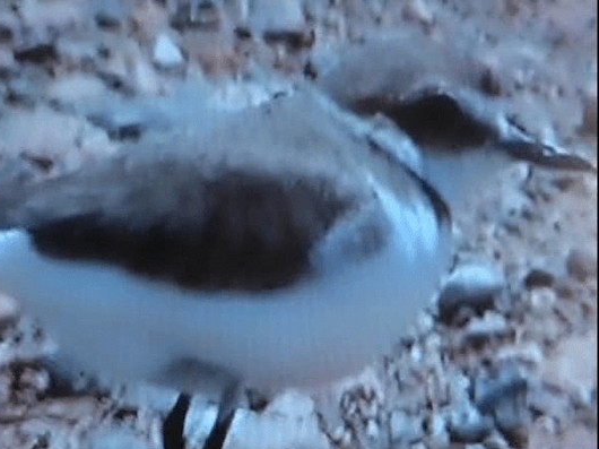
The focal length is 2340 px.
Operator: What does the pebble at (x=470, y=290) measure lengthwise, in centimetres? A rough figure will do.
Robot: 2 cm
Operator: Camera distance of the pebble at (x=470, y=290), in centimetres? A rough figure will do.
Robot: 58 cm
